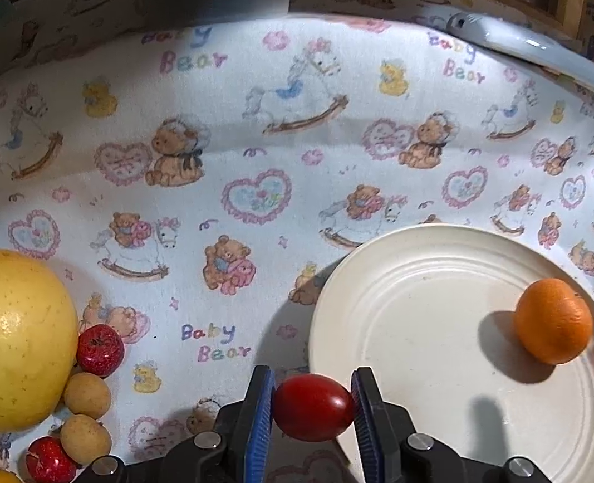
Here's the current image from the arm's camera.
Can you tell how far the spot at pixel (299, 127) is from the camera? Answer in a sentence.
Along the camera's viewing axis, the spot at pixel (299, 127) is 6.1 in out.
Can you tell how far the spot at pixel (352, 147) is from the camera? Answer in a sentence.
Along the camera's viewing axis, the spot at pixel (352, 147) is 6.7 in out.
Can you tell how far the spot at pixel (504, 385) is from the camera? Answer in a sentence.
Along the camera's viewing axis, the spot at pixel (504, 385) is 5.6 in out.
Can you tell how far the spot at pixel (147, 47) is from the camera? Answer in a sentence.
Along the camera's viewing axis, the spot at pixel (147, 47) is 4.6 in out.
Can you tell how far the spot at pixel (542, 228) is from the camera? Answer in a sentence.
Along the camera's viewing axis, the spot at pixel (542, 228) is 9.3 in out.
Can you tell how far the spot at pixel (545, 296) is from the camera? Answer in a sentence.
Along the camera's viewing axis, the spot at pixel (545, 296) is 5.5 in out.
